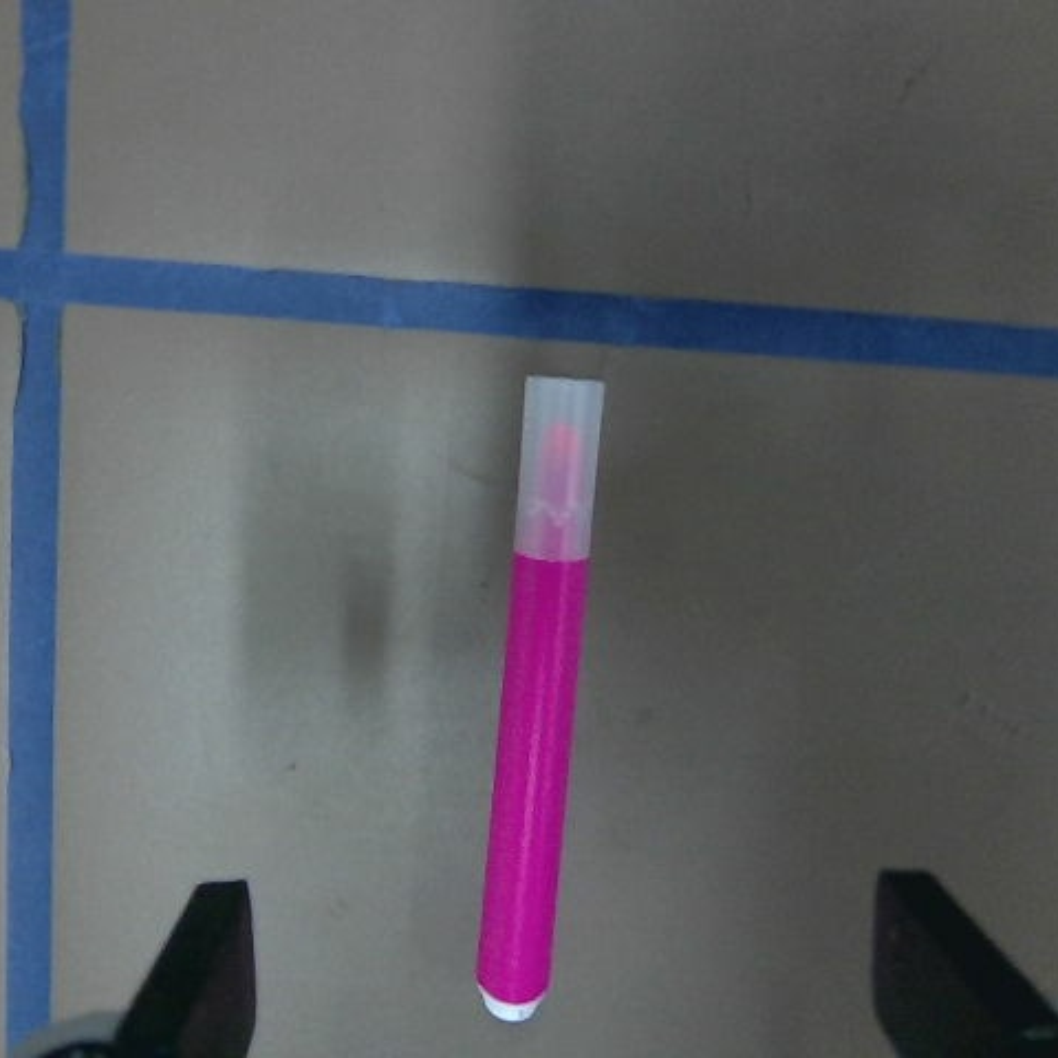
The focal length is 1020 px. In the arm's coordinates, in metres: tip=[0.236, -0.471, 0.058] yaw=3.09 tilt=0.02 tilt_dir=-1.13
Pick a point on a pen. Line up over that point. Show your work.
Pen: at (541, 792)
Going straight down, the gripper lands at: (542, 789)
Error right in the image: about 0.000 m
Error up in the image: about 0.000 m
Image right, in the arm's axes = (cos(yaw), sin(yaw)) = (cos(3.09), sin(3.09)) = (-0.999, 0.052)
Image up, in the arm's axes = (-sin(yaw), cos(yaw)) = (-0.052, -0.999)
Move = error right * image right + error up * image up = 0.000 * (-0.999, 0.052) + 0.000 * (-0.052, -0.999) = (0.000, 0.000) m
New position = tip + move = (0.236, -0.471) + (0.000, 0.000) = (0.236, -0.471) m
Distance to move = sqrt(0.000^2 + 0.000^2) = 0.000 m
Lined up to begin with (within 0.02 m)? 0.000 < 0.02, so yes
